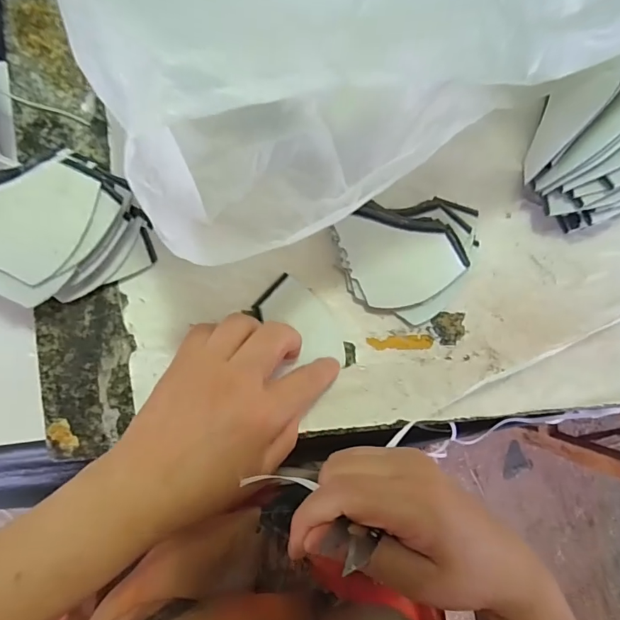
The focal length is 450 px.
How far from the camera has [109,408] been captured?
294mm

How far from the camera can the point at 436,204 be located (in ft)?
1.077

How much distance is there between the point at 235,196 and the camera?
0.697 feet

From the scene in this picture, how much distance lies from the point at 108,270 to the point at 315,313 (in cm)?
13.7

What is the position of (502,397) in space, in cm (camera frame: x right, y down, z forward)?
(14.6, 6.7, 33.8)

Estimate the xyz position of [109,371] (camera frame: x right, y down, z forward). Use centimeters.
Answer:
(-13.3, 4.1, 29.5)

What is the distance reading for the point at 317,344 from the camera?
31.3 centimetres

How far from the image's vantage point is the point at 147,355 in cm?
29.8

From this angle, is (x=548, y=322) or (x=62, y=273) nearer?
(x=62, y=273)

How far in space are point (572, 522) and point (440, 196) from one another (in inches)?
48.40

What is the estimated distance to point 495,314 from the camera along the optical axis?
33.8 cm

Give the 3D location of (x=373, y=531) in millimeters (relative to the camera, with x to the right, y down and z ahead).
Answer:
(30, 105, 205)

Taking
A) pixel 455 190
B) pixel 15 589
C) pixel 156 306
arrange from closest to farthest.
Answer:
pixel 15 589 → pixel 156 306 → pixel 455 190

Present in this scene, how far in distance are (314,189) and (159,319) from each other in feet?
0.459

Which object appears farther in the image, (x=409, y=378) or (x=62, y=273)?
(x=409, y=378)

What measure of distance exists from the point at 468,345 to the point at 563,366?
3.20 inches

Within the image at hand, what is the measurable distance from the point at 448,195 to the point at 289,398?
189 millimetres

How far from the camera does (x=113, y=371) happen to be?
295 millimetres

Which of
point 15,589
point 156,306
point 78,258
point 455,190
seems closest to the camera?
point 15,589

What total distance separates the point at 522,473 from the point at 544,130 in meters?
1.060

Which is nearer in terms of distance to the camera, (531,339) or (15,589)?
(15,589)

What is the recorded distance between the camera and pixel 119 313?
29.6 cm

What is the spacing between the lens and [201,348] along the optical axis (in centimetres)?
26.0
